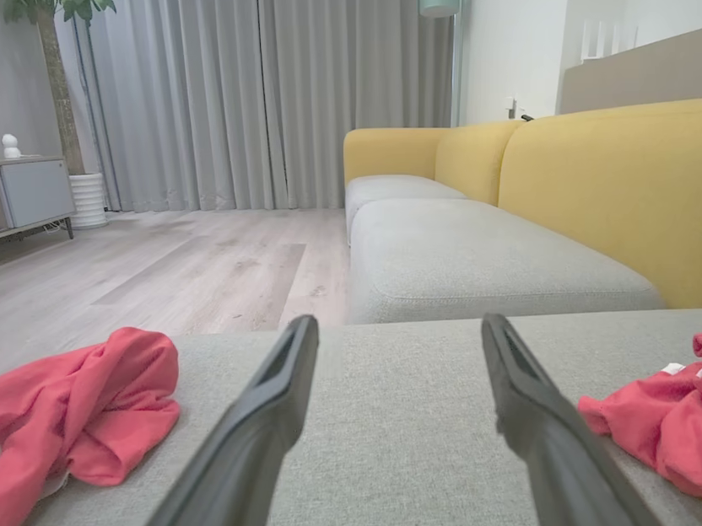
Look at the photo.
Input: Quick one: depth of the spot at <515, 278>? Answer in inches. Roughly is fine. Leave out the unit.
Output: 28
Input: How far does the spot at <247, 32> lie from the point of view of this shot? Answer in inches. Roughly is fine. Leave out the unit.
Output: 134
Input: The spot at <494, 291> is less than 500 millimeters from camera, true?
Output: no
